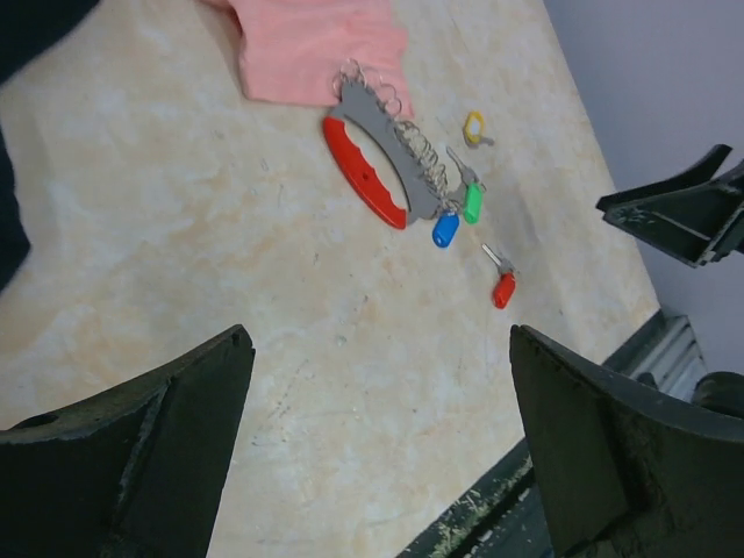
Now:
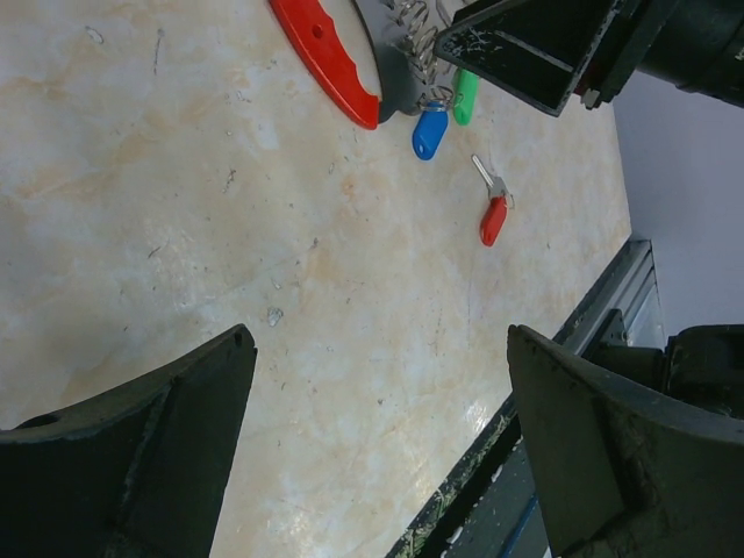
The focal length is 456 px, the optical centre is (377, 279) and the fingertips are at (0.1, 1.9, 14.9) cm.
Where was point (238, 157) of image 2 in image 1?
[320, 247]
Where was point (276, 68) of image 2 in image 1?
[341, 198]
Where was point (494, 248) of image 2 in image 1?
[506, 310]
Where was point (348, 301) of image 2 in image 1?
[389, 337]
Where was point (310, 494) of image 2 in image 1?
[364, 464]
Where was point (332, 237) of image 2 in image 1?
[378, 296]
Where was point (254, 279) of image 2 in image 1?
[328, 317]
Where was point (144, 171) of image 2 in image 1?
[270, 255]
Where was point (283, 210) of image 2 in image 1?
[346, 278]
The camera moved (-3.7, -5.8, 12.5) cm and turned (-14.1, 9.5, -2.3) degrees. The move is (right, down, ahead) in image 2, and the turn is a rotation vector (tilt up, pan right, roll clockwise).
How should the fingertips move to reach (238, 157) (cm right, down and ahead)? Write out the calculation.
Same point in image 1: (320, 247)
Lens distortion: small
Corrected for the turn = (320, 247) rotated by (14.1, -9.5, 2.3) degrees = (239, 122)
Parallax in y = 122 - 157 = -35 px
Pixels from centre = 122 - 279 = -157 px
Depth = (focal length · move down - pixels from centre · move ahead) / parallax = (456 · (-5.8) - (-157) · 12.5) / (-35) = (-2644.8 - (-1962.5)) / (-35) = -682.3 / (-35) = 19.5 cm
Right of the camera = (x - centre x) · depth / focal length = (238 - 377) · 19.5 / 456 = -5.9 cm
Down from the camera = (y - centre y) · depth / focal length = (157 - 279) · 19.5 / 456 = -5.2 cm
Offset = (right, down, depth) - fingertips = (-5.9, -5.2, 19.5) - (0.1, 1.9, 14.9) = (-6.0, -7.1, 4.6) cm
Between the fingers? no
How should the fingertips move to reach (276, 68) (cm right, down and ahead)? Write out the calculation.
Same point in image 1: (341, 198)
Lens distortion: small
Corrected for the turn = (341, 198) rotated by (14.1, -9.5, 2.3) degrees = (263, 67)
Parallax in x = 263 - 276 = -13 px
Pixels from centre = 263 - 377 = -114 px
Depth = (focal length · move right - pixels from centre · move ahead) / parallax = (456 · (-3.7) - (-114) · 12.5) / (-13) = (-1687.2 - (-1425)) / (-13) = -262.2 / (-13) = 20.2 cm
Right of the camera ≈ -4.6 cm
Down from the camera ≈ -9.5 cm
Offset = (right, down, depth) - fingertips = (-4.6, -9.5, 20.2) - (0.1, 1.9, 14.9) = (-4.7, -11.4, 5.3) cm
Between the fingers? no
